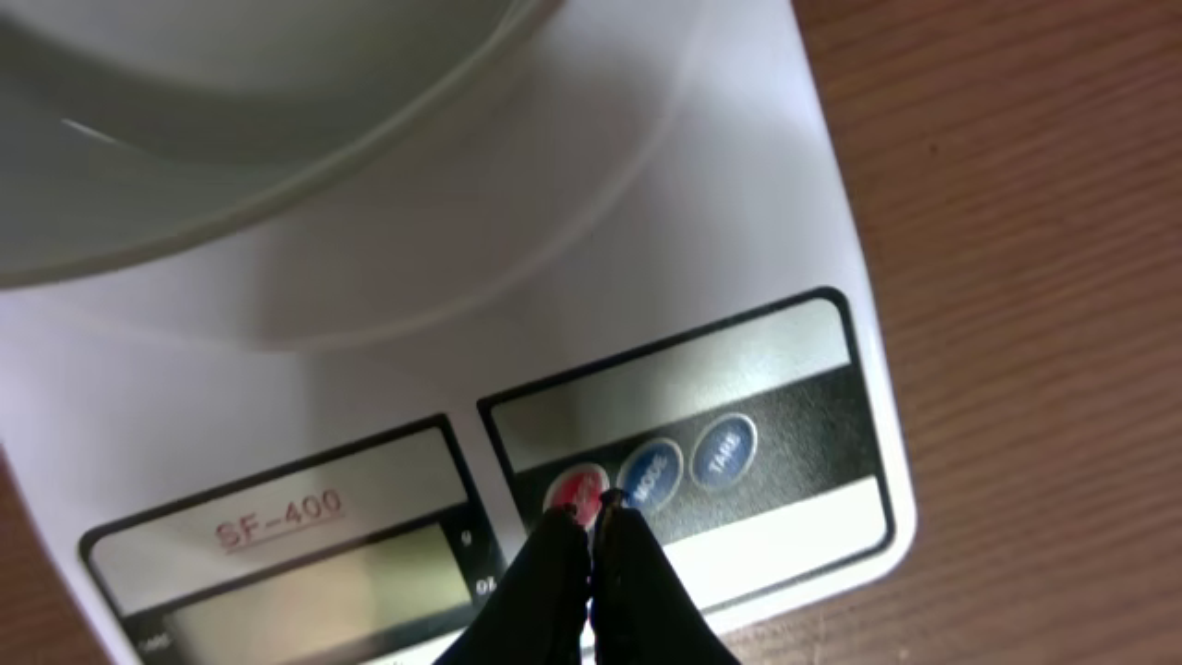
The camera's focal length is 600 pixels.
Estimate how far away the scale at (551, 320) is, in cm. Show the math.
True size ≈ 15.0 cm
Edge pixels: (25, 496), (861, 255)
Apparent size = sqrt((861 - 25)^2 + (496 - 255)^2) = 870 px
Distance from the camera = focal length * true size / apparent size = 600 * 15.0 / 870 = 10.3 cm
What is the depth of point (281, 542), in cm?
10.6
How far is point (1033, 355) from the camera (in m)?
0.132
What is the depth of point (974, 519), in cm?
13.4
